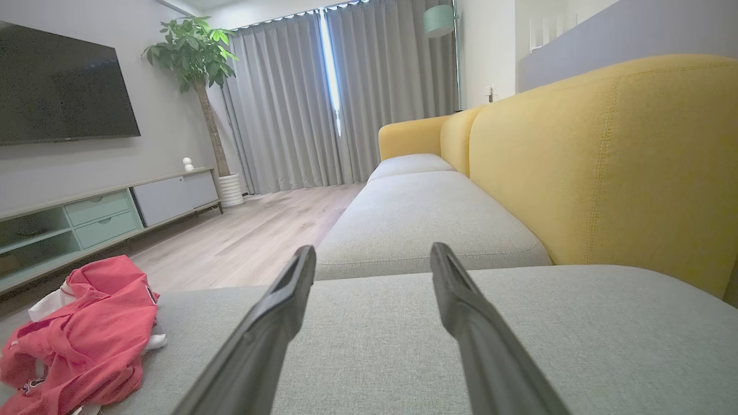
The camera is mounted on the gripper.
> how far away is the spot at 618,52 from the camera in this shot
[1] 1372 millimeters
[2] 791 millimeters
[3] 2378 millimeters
[2] 791 millimeters
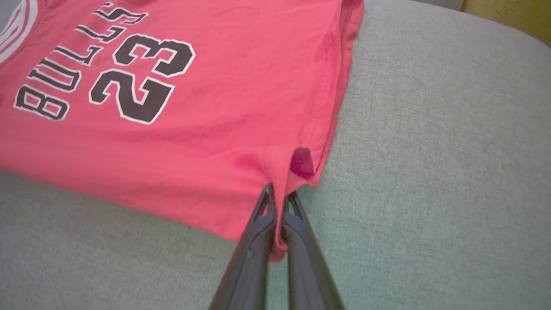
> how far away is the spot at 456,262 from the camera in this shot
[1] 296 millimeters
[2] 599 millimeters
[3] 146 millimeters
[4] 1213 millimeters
[3] 146 millimeters
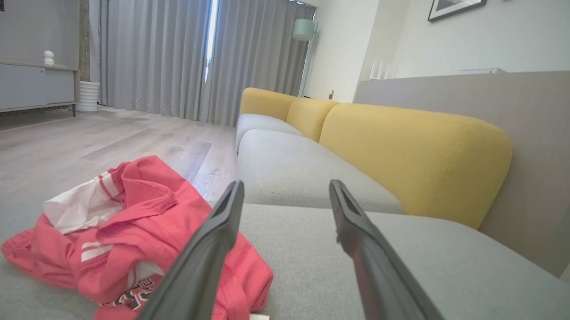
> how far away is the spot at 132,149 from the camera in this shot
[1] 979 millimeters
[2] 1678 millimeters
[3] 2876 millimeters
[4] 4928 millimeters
[2] 1678 millimeters
